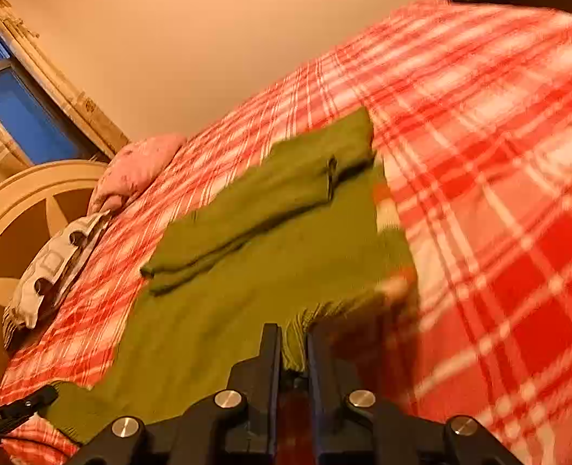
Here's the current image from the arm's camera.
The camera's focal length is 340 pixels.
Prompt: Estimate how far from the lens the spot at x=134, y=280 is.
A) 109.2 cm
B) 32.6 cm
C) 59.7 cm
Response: C

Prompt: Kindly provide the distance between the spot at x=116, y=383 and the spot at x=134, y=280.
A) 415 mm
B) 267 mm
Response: B

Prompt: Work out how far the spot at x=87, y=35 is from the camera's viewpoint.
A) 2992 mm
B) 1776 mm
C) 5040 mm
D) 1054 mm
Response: B

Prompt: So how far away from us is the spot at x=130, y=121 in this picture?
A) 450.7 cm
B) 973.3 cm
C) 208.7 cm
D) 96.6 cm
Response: C

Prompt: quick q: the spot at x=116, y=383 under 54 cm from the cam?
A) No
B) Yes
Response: B

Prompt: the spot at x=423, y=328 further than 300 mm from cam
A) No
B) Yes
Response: A

